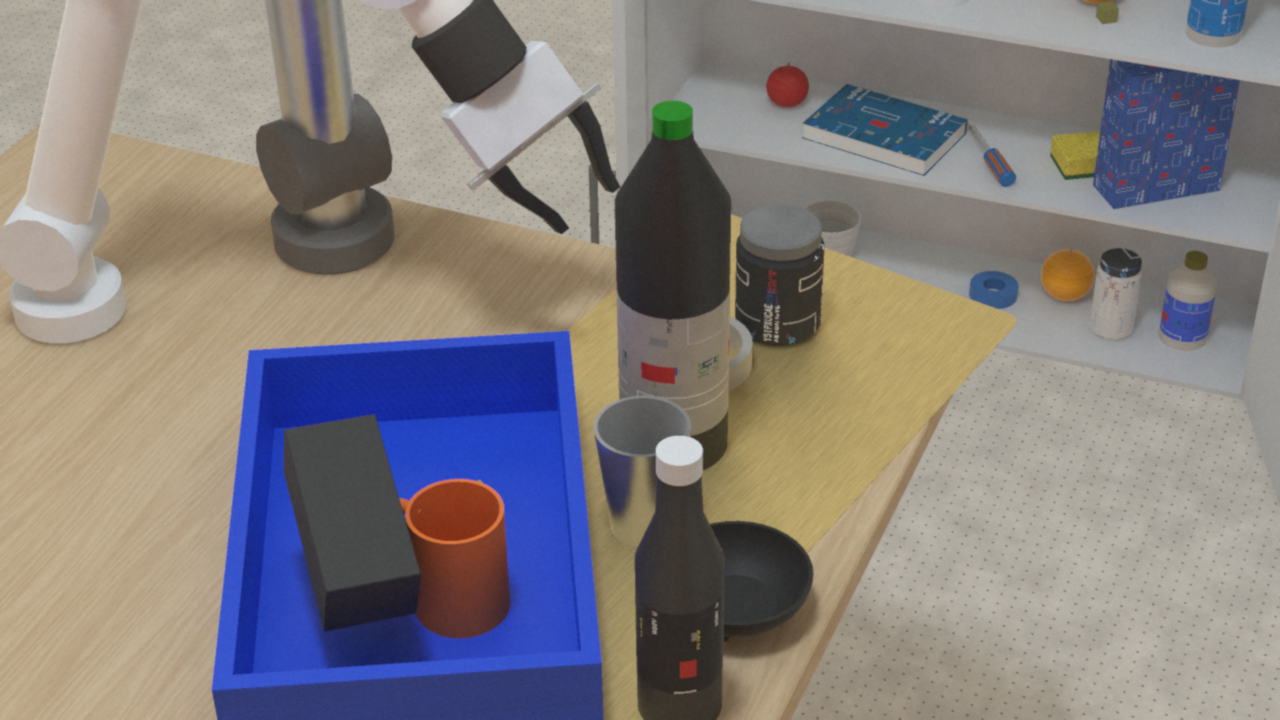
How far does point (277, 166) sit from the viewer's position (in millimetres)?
1870

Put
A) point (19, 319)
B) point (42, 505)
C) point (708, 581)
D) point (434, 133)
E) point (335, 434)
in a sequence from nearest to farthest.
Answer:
point (708, 581) < point (335, 434) < point (42, 505) < point (19, 319) < point (434, 133)

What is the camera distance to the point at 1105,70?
9.477 ft

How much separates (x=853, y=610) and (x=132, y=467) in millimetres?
1098

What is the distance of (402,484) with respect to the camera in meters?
1.665

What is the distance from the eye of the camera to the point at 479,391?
5.641 ft

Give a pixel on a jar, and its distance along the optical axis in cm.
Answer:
(779, 274), 175.9 cm

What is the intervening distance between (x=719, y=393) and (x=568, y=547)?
0.172 meters

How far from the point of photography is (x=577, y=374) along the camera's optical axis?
178.2 cm

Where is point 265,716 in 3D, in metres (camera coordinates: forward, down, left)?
(1.407, 0.240, 0.252)

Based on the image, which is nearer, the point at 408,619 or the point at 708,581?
the point at 708,581

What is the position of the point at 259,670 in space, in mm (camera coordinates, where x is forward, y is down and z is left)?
(1502, 223, 274)

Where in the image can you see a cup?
(634,472)

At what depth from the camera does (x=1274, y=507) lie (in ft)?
8.776

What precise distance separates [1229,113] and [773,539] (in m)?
1.425

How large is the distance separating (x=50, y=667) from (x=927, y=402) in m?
0.731

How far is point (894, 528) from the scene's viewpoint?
2652 millimetres

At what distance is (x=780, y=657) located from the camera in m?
1.511

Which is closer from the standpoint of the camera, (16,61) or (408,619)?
(408,619)
